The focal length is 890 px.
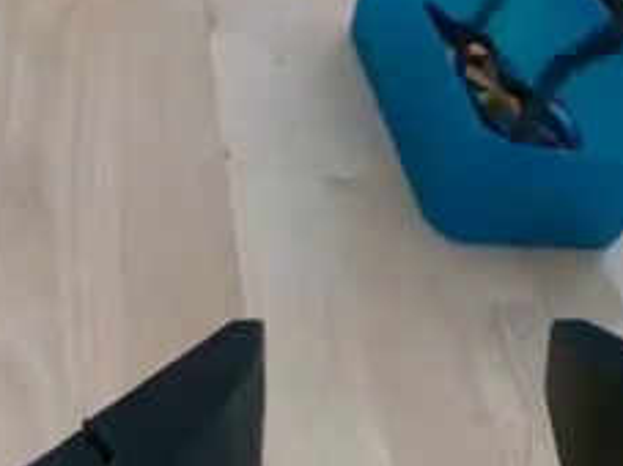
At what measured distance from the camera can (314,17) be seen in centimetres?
49.9

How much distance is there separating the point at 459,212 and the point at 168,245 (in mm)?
131

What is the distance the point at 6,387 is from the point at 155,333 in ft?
0.18

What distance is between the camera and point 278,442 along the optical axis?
30.5cm

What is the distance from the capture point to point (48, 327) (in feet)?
1.01

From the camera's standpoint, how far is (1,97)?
375mm

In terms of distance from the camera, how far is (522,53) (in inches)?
20.78

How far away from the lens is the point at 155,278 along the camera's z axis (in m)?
0.34

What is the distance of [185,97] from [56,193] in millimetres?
91

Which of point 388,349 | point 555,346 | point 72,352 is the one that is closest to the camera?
point 555,346

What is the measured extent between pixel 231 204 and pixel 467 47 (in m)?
0.16

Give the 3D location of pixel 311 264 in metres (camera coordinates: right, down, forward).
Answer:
(0.000, 0.013, 0.368)

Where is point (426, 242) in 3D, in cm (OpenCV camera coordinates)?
(5.2, 0.4, 40.1)

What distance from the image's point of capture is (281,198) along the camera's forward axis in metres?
0.39

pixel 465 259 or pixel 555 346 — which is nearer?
pixel 555 346

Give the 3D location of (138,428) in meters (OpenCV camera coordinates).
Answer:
(-0.015, 0.017, 0.076)

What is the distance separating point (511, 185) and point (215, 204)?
127mm

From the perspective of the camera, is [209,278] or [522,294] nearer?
[209,278]

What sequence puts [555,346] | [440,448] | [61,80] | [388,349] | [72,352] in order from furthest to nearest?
[61,80] > [388,349] > [440,448] > [72,352] > [555,346]

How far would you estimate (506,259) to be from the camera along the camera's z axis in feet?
1.35

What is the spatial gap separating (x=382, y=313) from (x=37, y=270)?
13.6cm

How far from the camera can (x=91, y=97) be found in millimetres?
394
